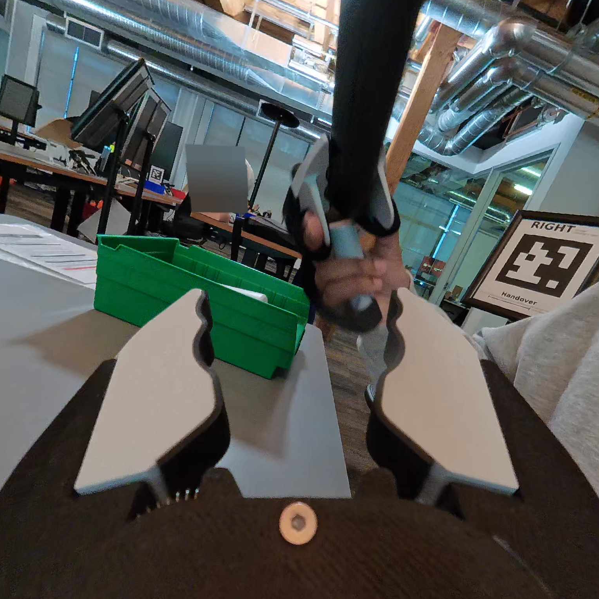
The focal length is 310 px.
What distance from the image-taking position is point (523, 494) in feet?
0.18

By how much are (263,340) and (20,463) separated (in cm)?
34.9

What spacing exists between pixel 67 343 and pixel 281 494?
27.6cm

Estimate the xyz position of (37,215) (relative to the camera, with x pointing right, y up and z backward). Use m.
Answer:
(-3.026, 0.960, -3.717)

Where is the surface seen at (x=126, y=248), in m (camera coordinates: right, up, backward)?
(-0.219, 0.064, -0.405)

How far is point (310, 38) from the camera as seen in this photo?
4.25 metres

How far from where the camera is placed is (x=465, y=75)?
2.47 meters

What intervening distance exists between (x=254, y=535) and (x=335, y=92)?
0.633ft

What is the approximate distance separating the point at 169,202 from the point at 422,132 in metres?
3.13

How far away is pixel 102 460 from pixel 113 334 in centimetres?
38.5

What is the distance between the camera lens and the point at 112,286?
42.4cm

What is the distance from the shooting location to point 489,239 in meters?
4.67

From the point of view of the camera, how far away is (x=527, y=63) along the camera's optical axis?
2210 mm

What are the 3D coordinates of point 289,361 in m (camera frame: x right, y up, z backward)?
(-0.012, -0.083, -0.413)

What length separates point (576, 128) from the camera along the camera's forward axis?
260.6cm

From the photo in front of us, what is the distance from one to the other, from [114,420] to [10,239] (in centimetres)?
70.6

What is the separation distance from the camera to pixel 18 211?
3618 millimetres

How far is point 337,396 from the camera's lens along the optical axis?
6.838 ft
